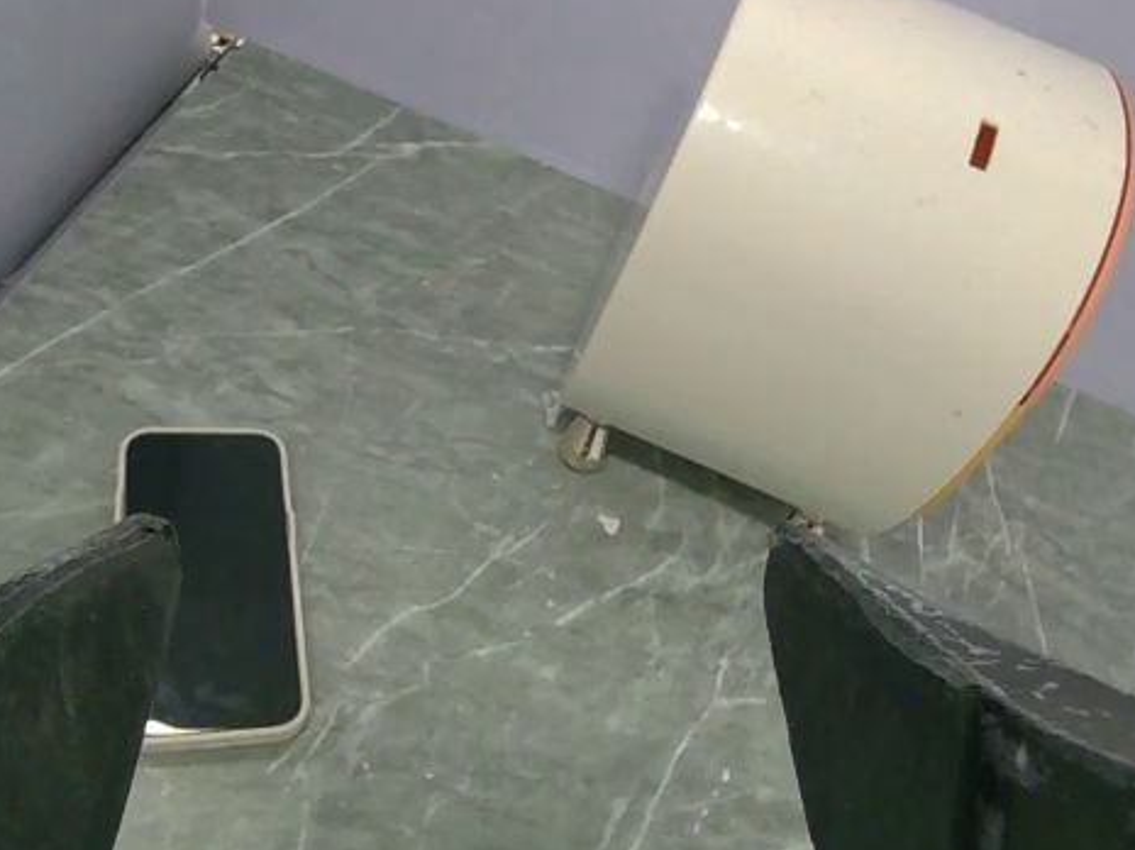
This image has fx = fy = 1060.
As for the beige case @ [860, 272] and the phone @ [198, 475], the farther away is the phone.
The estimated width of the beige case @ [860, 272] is 170 millimeters.
